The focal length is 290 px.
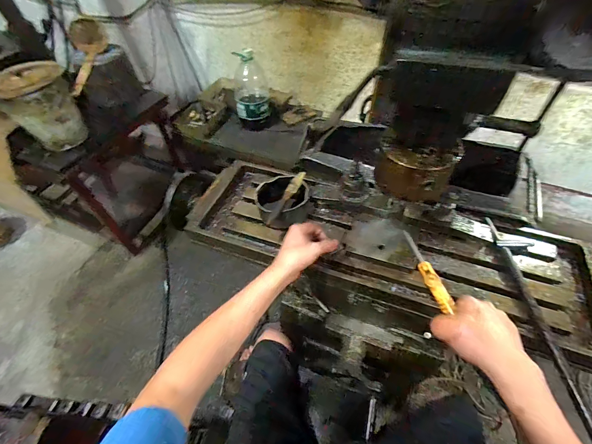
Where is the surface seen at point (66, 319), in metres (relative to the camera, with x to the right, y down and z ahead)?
(-1.134, 0.480, 1.437)

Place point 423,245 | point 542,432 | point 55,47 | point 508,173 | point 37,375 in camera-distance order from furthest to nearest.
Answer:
point 55,47 > point 37,375 > point 508,173 > point 423,245 > point 542,432

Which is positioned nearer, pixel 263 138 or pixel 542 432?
pixel 542 432

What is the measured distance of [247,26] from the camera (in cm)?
159.9

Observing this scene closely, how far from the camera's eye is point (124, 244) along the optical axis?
168.8 cm

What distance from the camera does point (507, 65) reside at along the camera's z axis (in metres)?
0.29

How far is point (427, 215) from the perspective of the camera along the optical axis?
22.36 inches

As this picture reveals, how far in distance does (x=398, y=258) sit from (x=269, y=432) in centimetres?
41.3

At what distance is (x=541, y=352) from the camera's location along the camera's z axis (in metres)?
0.45

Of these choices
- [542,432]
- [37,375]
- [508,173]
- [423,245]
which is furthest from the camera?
[37,375]

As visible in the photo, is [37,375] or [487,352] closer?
[487,352]

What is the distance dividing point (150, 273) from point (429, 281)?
1612 millimetres

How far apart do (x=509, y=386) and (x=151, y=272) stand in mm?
1707

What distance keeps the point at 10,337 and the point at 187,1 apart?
1.91m

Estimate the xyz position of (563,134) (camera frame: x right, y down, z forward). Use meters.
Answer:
(1.272, -0.416, 1.383)

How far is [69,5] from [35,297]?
1747mm

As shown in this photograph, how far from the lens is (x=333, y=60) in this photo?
157.9 centimetres

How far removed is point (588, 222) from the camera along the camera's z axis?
5.504 feet

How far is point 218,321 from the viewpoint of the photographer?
0.39m

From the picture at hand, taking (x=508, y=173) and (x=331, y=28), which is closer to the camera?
(x=508, y=173)

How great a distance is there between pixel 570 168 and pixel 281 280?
1.83m

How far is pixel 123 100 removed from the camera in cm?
141.7

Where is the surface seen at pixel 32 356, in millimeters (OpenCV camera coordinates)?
(-1193, 609, 1317)
